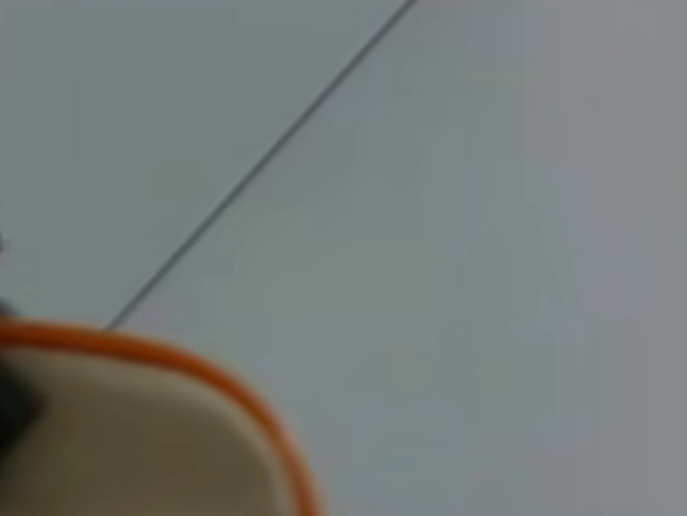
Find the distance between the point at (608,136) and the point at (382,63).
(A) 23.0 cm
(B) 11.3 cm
B

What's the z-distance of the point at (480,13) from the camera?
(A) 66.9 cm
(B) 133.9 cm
A

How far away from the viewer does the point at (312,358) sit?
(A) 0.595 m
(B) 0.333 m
A

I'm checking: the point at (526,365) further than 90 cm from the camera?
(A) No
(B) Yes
A

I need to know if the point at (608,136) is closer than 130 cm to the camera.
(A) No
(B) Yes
B

